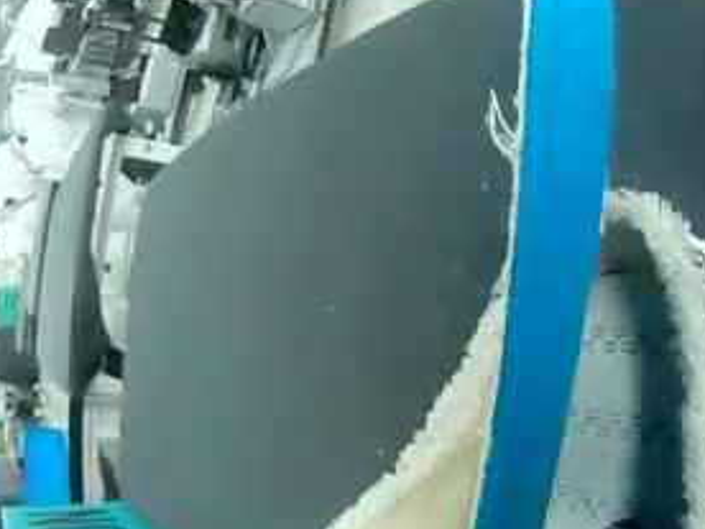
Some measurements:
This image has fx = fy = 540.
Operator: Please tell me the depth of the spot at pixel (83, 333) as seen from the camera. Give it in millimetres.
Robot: Close to 1096 mm.
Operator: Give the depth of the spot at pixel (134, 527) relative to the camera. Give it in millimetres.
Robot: Close to 474 mm.
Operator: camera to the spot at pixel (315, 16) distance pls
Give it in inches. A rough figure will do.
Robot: Close to 70 in.
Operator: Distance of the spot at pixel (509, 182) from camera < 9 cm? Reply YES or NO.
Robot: NO
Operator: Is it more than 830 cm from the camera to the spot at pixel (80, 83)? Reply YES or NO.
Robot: NO
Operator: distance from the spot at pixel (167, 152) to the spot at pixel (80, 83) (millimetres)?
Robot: 2723 mm or so.
